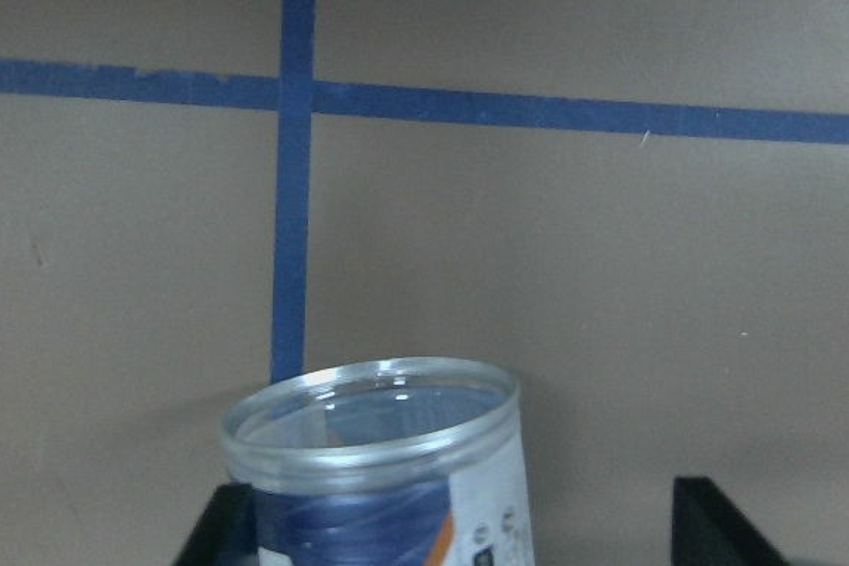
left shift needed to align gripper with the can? yes
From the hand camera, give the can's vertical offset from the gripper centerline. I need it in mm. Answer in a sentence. Seen from the wrist camera, the can sits off the gripper axis vertically, at 5mm up.
